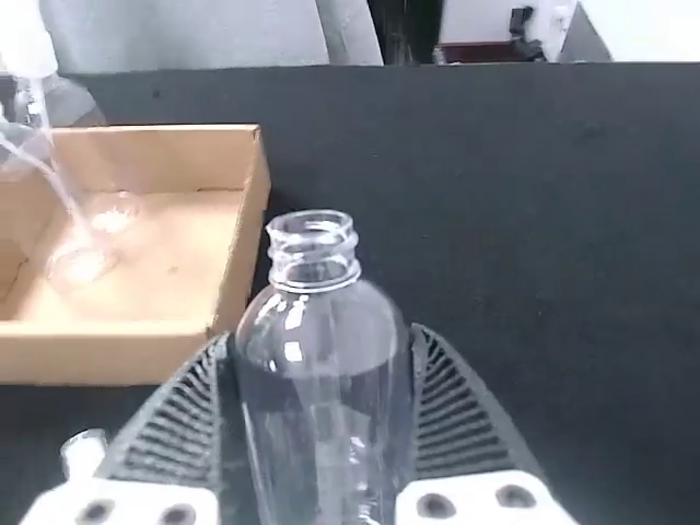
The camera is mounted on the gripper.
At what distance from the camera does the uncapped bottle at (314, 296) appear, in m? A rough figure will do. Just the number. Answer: 0.11
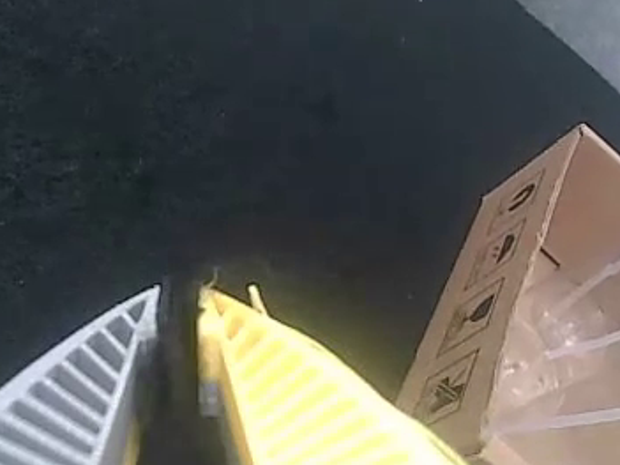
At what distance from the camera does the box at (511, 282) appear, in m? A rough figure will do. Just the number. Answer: 0.25
